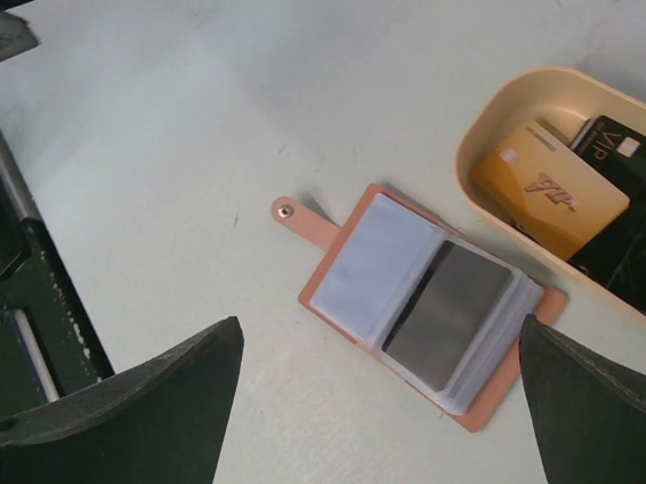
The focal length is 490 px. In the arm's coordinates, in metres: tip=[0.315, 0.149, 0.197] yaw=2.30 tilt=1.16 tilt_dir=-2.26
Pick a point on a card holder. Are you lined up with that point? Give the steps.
Card holder: pixel (428, 319)
Where the gripper would land if it went straight down: (469, 360)
Gap right in the image ≈ -0.026 m
Gap up in the image ≈ 0.028 m
Image right, in the arm's axes = (cos(yaw), sin(yaw)) = (cos(2.30), sin(2.30)) = (-0.666, 0.746)
Image up, in the arm's axes = (-sin(yaw), cos(yaw)) = (-0.746, -0.666)
Move = gap right × image right + gap up × image up = -0.026 × (-0.666, 0.746) + 0.028 × (-0.746, -0.666) = (-0.004, -0.038) m
Target = tip + move = (0.315, 0.149) + (-0.004, -0.038) = (0.311, 0.111) m
Length of the move = √((-0.004)² + (-0.038)²) = 0.038 m
Lined up (within 0.02 m)? 0.038 ≥ 0.02, so no
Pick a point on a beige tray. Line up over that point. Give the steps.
Beige tray: pixel (552, 94)
Where the gripper would land if it went straight down: (469, 360)
Gap right in the image ≈ 0.061 m
Gap up in the image ≈ 0.167 m
Image right, in the arm's axes = (cos(yaw), sin(yaw)) = (cos(2.30), sin(2.30)) = (-0.666, 0.746)
Image up, in the arm's axes = (-sin(yaw), cos(yaw)) = (-0.746, -0.666)
Move = gap right × image right + gap up × image up = 0.061 × (-0.666, 0.746) + 0.167 × (-0.746, -0.666) = (-0.165, -0.066) m
Target = tip + move = (0.315, 0.149) + (-0.165, -0.066) = (0.150, 0.083) m
Length of the move = √((-0.165)² + (-0.066)²) = 0.178 m
Already lined up (within 0.02 m)? 0.178 ≥ 0.02, so no
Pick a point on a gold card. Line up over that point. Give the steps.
Gold card: pixel (552, 193)
Where the gripper would land if it went straight down: (469, 360)
Gap right in the image ≈ 0.055 m
Gap up in the image ≈ 0.102 m
Image right, in the arm's axes = (cos(yaw), sin(yaw)) = (cos(2.30), sin(2.30)) = (-0.666, 0.746)
Image up, in the arm's axes = (-sin(yaw), cos(yaw)) = (-0.746, -0.666)
Move = gap right × image right + gap up × image up = 0.055 × (-0.666, 0.746) + 0.102 × (-0.746, -0.666) = (-0.113, -0.027) m
Target = tip + move = (0.315, 0.149) + (-0.113, -0.027) = (0.202, 0.122) m
Length of the move = √((-0.113)² + (-0.027)²) = 0.116 m
Already lined up (within 0.02 m)? 0.116 ≥ 0.02, so no
